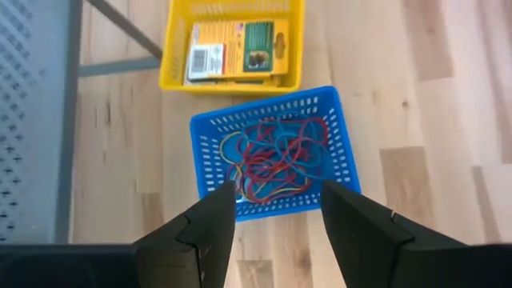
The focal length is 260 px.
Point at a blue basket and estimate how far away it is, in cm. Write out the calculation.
Location: (206, 173)
Edges: (196, 174), (349, 141)
Size in pixels = √((349 - 196)² + (174 - 141)²) = 157 px
Actual size ≈ 15.3 cm
Depth = focal length · actual size / size in pixels = 260 · 15.3 / 157 = 25.3 cm
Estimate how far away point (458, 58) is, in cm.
28.7
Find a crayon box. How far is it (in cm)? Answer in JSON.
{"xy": [236, 50], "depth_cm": 29.8}
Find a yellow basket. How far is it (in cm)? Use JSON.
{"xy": [173, 55], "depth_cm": 29.5}
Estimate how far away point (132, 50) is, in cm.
36.4
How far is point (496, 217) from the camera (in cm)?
26.1
